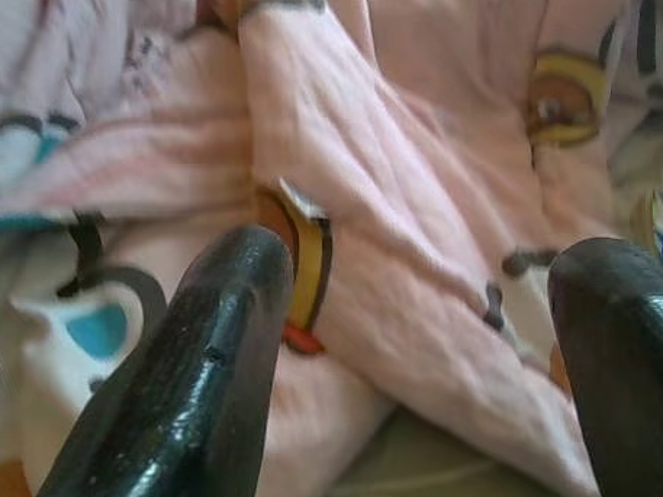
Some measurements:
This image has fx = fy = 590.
farther item, point (103,400) vs point (90,135) - point (90,135)
point (96,332) depth (from camera) - 237 mm
farther of point (634,333) and point (286,284) - point (286,284)
point (118,68) or point (583,306) in front - point (583,306)
